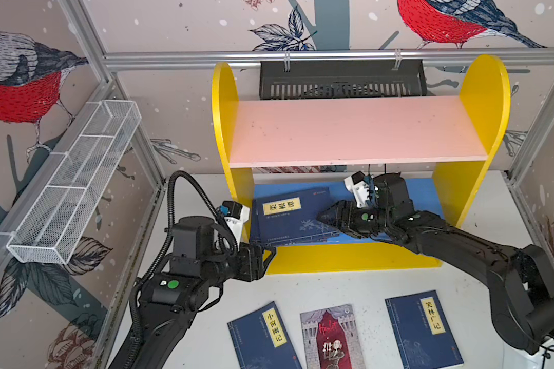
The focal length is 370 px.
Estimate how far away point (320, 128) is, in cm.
75.8
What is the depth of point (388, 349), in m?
0.868
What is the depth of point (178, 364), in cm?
85.5
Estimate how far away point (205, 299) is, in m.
0.585
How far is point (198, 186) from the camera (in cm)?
66.0
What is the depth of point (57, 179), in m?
0.737
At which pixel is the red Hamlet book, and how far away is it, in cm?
(335, 364), 83.9 cm
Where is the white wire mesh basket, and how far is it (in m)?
(49, 233), 0.705 m
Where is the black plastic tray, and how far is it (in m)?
(292, 83), 0.955 m
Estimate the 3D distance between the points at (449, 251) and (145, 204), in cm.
97.9
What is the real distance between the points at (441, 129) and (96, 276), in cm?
89.7
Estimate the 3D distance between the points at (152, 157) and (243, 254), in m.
0.695
